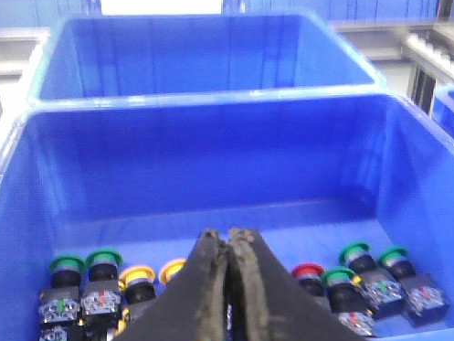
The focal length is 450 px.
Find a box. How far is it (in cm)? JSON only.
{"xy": [104, 57], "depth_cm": 77.9}
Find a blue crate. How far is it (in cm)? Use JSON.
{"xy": [323, 171], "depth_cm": 57.8}
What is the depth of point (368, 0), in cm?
155.5
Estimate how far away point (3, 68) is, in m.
1.060
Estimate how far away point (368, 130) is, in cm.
55.1
